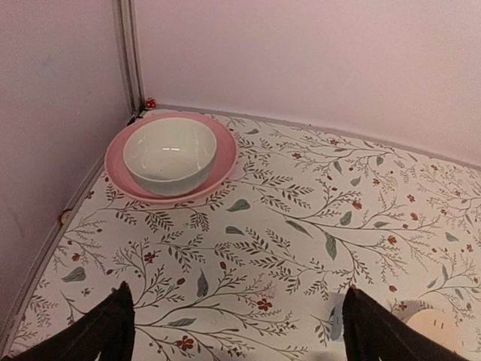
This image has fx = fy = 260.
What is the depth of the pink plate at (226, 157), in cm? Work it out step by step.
Real span ≈ 19.4 cm
Opposite edges: (104, 166), (237, 149)
Apparent span = √((237 - 104)² + (166 - 149)²) = 134 px
Depth = focal length · real span / apparent span = 260 · 19.4 / 134 = 37.6 cm
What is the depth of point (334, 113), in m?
0.473
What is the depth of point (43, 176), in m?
0.300
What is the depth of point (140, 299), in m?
0.237
